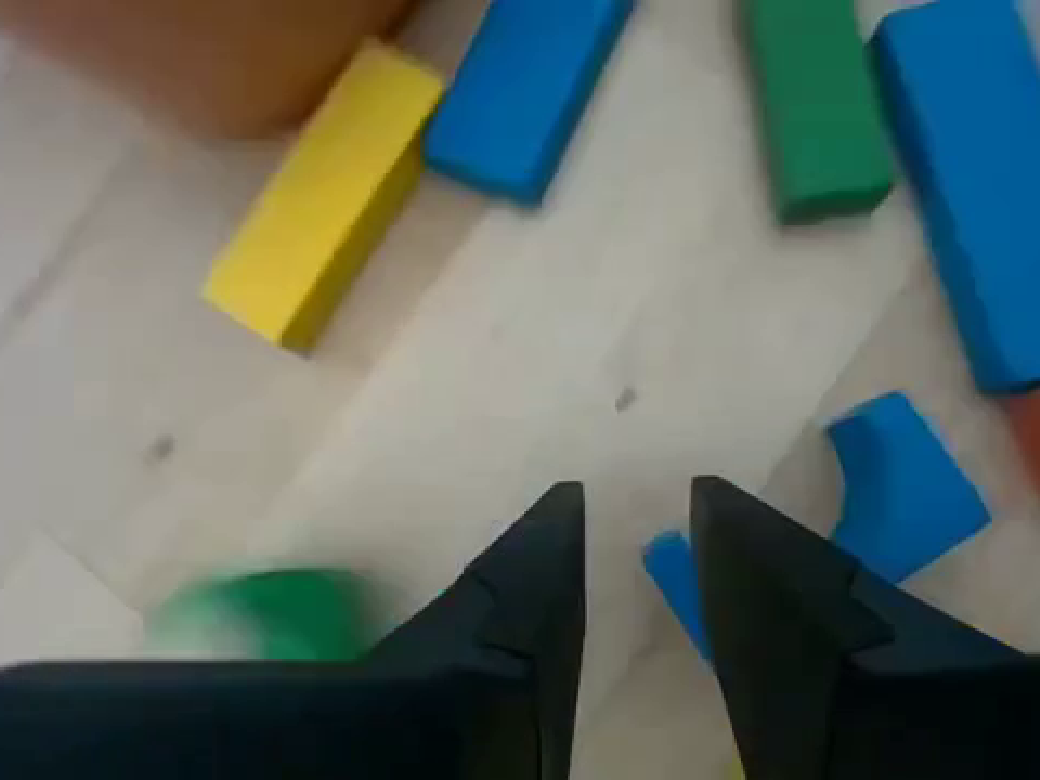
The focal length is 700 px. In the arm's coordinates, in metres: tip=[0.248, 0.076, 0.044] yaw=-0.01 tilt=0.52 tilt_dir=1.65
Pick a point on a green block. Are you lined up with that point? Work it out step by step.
Green block: pixel (826, 141)
Where the gripper would land: (621, 519)
Error right in the picture ≈ 0.047 m
Error up in the picture ≈ 0.083 m
Picture right, in the arm's axes = (cos(yaw), sin(yaw)) = (cos(-0.01), sin(-0.01)) = (1.000, -0.010)
Picture up, in the arm's axes = (-sin(yaw), cos(yaw)) = (0.010, 1.000)
Move = error right * picture right + error up * picture up = 0.047 * (1.000, -0.010) + 0.083 * (0.010, 1.000) = (0.048, 0.083) m
Goal = tip + move = (0.248, 0.076) + (0.048, 0.083) = (0.296, 0.159) m
Distance to move = sqrt(0.048^2 + 0.083^2) = 0.096 m
Lined up (within 0.02 m)? 0.096 >= 0.02, so no
